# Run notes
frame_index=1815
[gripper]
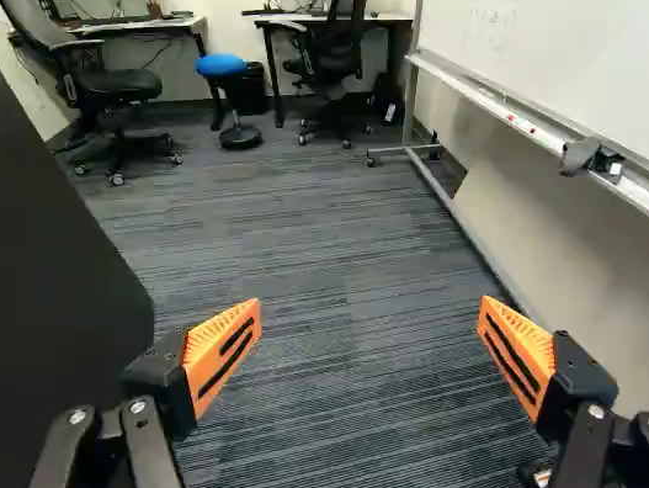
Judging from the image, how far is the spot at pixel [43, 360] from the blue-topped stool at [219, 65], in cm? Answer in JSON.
{"estimate_cm": 193.3}
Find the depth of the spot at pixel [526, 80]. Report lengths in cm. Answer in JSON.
{"estimate_cm": 82.4}
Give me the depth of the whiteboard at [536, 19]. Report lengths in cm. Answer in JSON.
{"estimate_cm": 75.4}
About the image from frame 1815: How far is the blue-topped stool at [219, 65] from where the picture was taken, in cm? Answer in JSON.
{"estimate_cm": 196.2}
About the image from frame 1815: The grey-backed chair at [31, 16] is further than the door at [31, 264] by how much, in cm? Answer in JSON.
{"estimate_cm": 102.6}
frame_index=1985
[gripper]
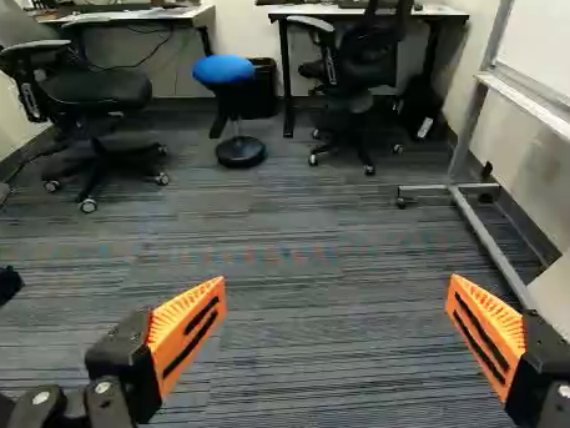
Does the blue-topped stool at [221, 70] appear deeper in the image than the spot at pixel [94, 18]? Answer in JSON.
{"estimate": false}
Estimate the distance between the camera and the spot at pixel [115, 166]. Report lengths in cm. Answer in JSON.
{"estimate_cm": 198.5}
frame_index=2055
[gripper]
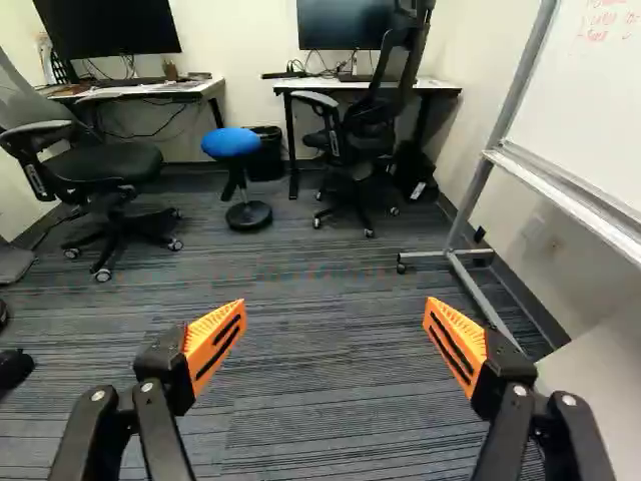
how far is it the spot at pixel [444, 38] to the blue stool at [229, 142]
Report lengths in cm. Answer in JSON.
{"estimate_cm": 179.7}
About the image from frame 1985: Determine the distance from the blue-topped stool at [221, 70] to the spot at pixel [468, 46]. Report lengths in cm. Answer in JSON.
{"estimate_cm": 151.8}
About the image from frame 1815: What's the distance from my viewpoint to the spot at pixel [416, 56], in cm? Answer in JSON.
{"estimate_cm": 159.7}
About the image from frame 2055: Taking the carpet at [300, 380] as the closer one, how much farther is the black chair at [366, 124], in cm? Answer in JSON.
{"estimate_cm": 34.8}
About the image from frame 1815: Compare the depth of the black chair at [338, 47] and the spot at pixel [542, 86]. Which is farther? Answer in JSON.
{"estimate": "black chair at [338, 47]"}
